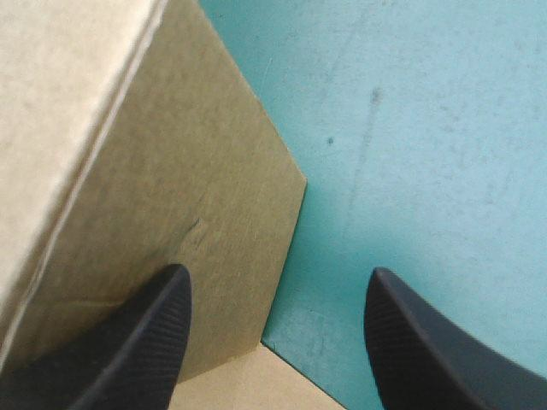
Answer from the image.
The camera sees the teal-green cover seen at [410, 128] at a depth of 9.8 inches.
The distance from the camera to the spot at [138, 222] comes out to 3.9 inches.
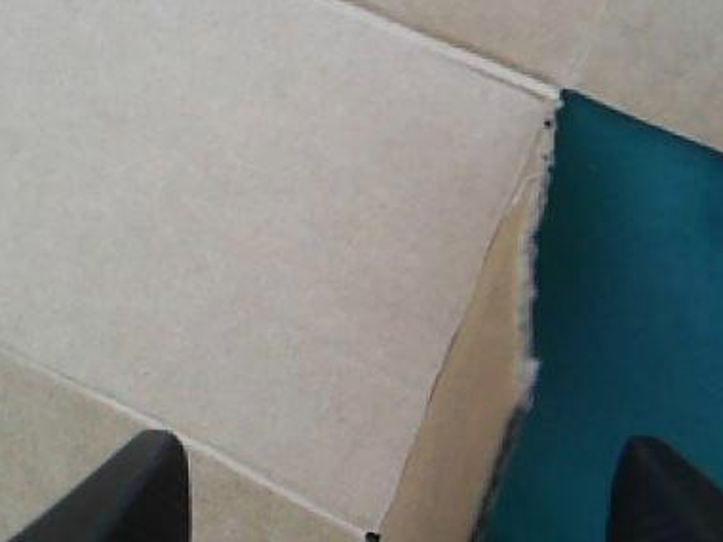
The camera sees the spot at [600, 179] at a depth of 6.5 inches.
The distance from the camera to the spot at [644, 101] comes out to 6.1 inches.
